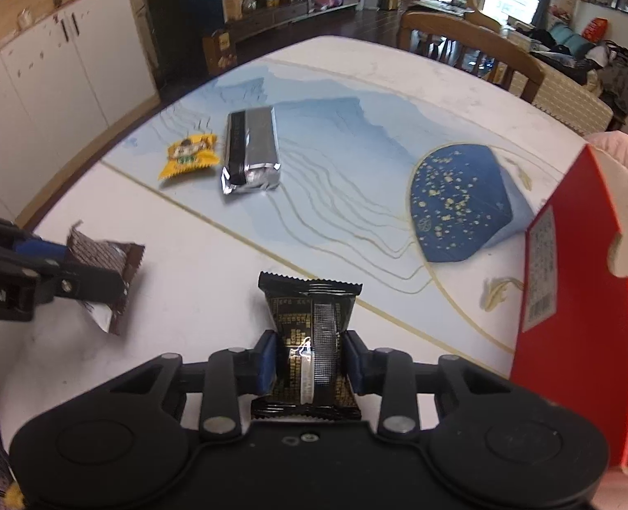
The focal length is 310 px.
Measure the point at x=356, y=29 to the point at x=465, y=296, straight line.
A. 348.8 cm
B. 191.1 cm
A. 348.8 cm
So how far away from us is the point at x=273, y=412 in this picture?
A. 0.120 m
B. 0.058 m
A. 0.120 m
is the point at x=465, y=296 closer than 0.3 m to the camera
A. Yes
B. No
A. Yes
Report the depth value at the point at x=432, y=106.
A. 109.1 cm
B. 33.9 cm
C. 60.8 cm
B. 33.9 cm
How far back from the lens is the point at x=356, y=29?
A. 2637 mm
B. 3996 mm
A. 2637 mm
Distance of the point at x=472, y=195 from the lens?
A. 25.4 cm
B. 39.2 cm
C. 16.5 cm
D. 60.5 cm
A. 25.4 cm
